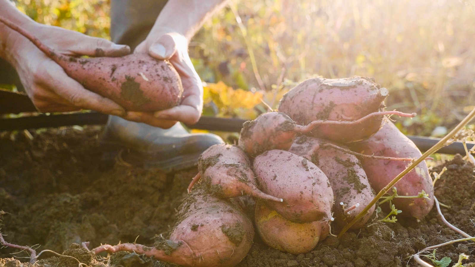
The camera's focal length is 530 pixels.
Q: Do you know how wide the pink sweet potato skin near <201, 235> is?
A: 3.4 inches
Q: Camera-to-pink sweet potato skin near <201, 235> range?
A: 24.4 inches
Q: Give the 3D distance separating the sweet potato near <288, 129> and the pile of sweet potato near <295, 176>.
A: 2.6 inches
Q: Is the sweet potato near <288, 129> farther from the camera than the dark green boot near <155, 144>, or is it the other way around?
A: The dark green boot
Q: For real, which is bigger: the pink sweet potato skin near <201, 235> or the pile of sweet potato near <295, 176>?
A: The pile of sweet potato
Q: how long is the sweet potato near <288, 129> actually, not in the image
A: 8.9 inches
